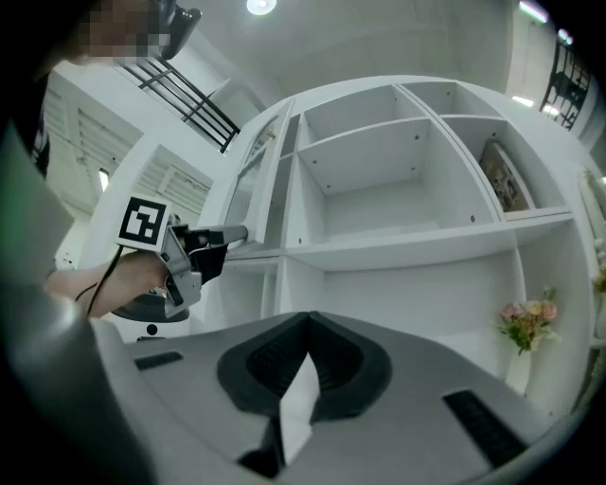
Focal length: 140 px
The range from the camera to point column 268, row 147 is 13.4 inches.
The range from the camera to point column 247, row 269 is 17.2 inches.
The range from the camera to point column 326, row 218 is 22.1 inches.
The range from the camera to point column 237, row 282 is 18.3 inches.
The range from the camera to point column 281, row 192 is 22.9 inches.
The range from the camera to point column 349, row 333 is 2.8 inches.
